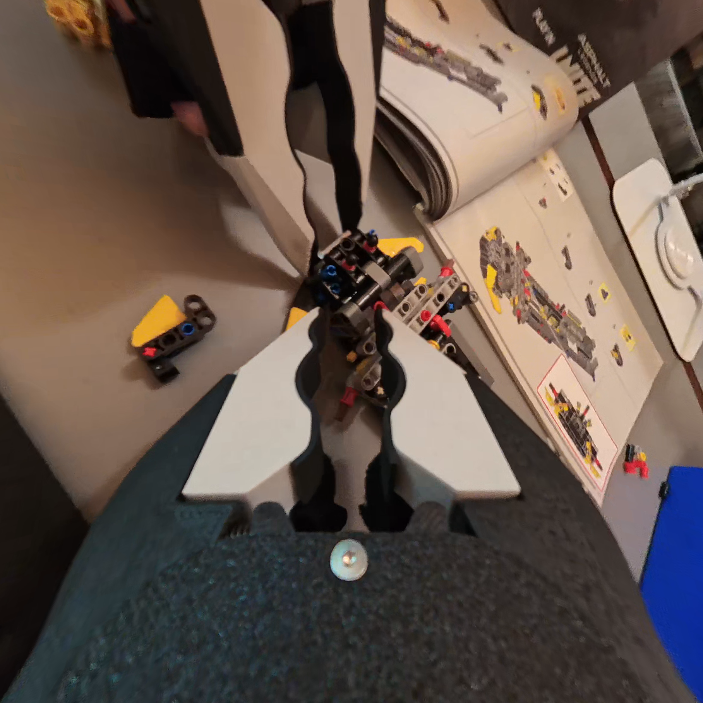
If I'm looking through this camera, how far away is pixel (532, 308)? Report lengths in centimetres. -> 24.6 cm
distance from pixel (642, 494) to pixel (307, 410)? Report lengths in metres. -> 0.365 m
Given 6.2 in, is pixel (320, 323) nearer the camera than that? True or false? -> true
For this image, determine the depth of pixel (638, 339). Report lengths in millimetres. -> 313 mm
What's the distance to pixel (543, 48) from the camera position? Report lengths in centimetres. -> 27.9 cm
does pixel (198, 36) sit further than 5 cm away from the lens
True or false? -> true
